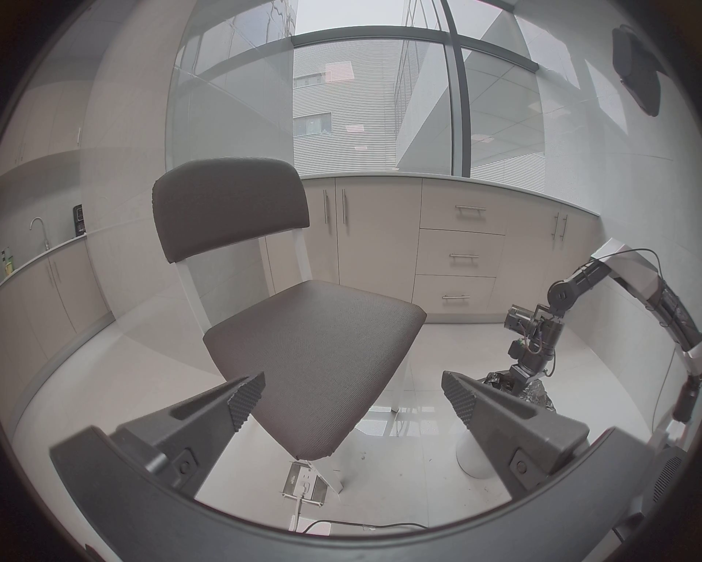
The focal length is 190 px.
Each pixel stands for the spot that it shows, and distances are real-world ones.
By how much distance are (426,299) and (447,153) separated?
105.5 centimetres

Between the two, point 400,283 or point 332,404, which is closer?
point 332,404

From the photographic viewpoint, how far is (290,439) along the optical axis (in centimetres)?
17.0

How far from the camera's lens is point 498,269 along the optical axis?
32.49 inches

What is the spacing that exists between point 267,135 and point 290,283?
33.53 inches

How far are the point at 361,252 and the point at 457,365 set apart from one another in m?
0.704

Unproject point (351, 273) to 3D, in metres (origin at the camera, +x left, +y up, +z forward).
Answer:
(-0.003, 0.044, 0.939)

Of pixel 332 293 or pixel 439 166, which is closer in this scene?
pixel 332 293

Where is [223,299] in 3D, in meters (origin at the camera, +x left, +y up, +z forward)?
(0.511, -0.069, 0.676)

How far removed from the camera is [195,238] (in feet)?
0.989

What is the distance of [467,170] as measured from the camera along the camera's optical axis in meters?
1.013

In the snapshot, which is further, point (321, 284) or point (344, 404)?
point (321, 284)

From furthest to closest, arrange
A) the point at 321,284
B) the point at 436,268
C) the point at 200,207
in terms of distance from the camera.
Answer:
the point at 436,268
the point at 321,284
the point at 200,207

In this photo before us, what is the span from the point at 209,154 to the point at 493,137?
165.3cm

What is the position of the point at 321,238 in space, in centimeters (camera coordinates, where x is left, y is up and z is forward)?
(13.6, 20.6, 87.9)

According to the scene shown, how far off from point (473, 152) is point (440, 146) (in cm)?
23.3

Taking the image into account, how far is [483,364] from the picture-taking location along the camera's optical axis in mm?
750

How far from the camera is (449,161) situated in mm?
1118

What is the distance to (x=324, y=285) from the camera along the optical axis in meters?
0.550

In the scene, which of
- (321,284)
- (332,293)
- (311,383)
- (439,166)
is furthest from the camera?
(439,166)

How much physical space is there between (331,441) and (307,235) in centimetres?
83.7

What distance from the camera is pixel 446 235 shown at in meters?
0.799

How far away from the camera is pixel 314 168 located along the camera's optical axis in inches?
48.73
